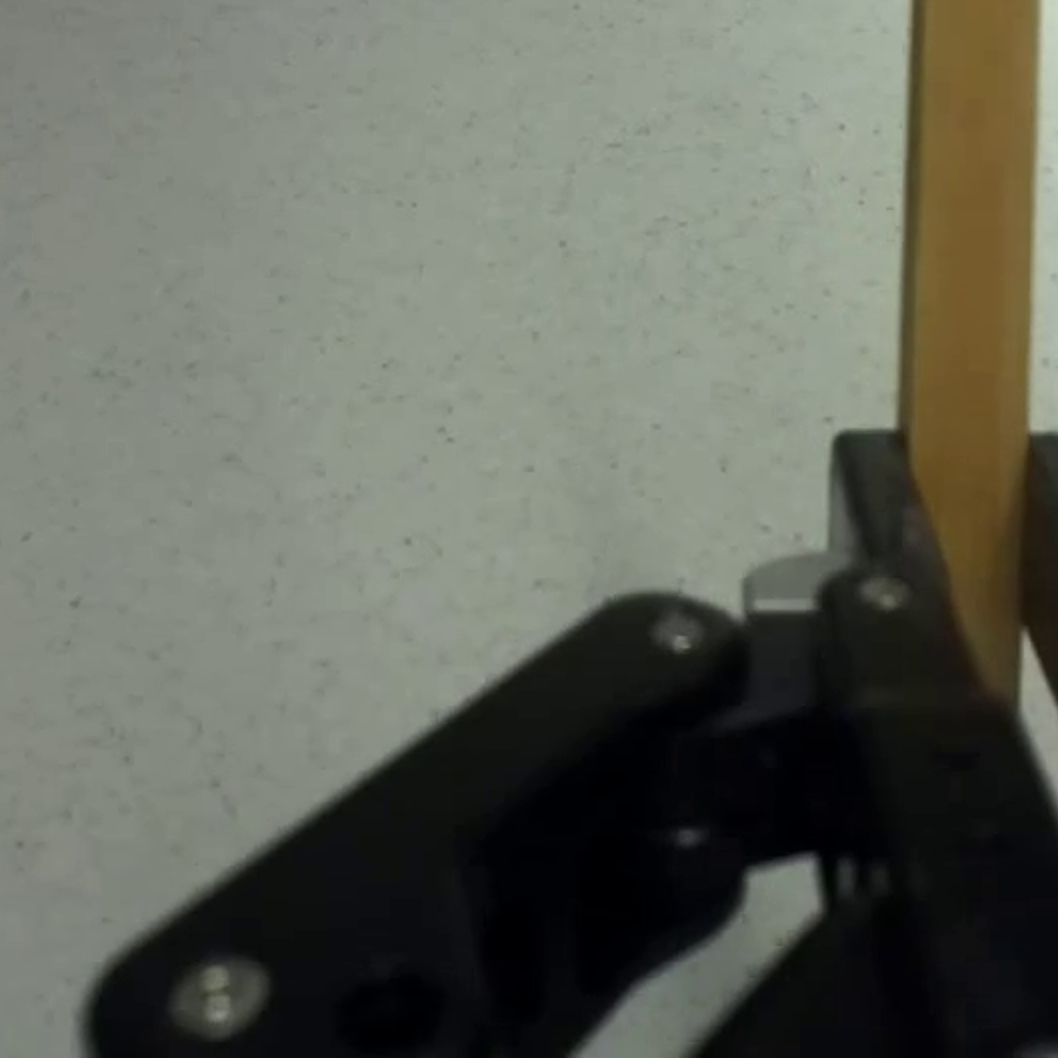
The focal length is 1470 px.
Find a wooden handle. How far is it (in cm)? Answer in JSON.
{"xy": [975, 25], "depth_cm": 15.8}
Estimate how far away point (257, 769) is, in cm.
34.5
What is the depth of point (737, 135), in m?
0.394
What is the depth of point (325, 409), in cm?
38.7
